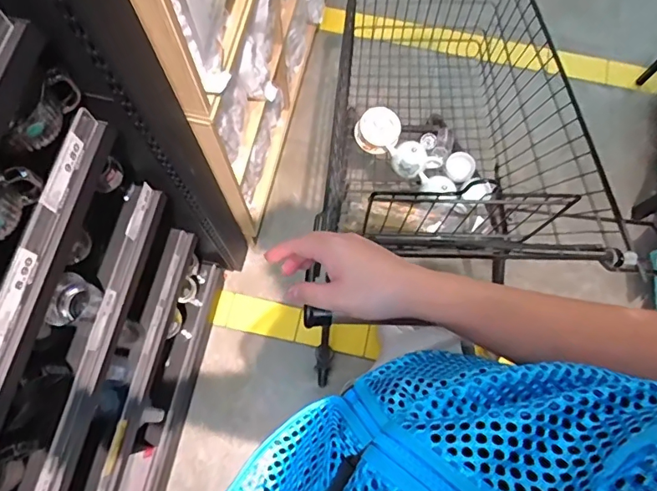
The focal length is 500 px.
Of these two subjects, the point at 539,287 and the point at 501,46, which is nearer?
the point at 501,46

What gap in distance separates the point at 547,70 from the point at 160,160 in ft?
2.163

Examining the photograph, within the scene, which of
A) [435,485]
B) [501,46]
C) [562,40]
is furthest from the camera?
[562,40]

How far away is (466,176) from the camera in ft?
3.463

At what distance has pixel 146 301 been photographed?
97.9cm

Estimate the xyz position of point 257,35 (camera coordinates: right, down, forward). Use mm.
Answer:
(-146, -430, 1009)

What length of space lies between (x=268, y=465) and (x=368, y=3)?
3.117ft

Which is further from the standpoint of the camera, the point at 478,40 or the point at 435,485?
the point at 478,40

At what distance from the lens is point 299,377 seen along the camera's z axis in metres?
1.341

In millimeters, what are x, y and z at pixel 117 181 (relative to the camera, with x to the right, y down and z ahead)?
(-330, -100, 773)

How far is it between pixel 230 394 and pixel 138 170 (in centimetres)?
81.2

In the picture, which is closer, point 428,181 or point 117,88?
point 117,88

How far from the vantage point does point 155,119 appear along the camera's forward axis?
2.262 ft

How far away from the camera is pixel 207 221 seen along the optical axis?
1.033 metres

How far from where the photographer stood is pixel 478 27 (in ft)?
3.601

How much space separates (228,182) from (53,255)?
504mm

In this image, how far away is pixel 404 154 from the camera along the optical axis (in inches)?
41.61

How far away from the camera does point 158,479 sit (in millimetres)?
1243

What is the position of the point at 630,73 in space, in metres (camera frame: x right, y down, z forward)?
(1.024, -0.582, 1.682)

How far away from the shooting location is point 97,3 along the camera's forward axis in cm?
50.9

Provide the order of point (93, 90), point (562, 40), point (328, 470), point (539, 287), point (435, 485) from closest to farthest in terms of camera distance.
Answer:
1. point (435, 485)
2. point (328, 470)
3. point (93, 90)
4. point (539, 287)
5. point (562, 40)

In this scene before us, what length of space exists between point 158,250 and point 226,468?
662mm

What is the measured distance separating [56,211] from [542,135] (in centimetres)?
78.8
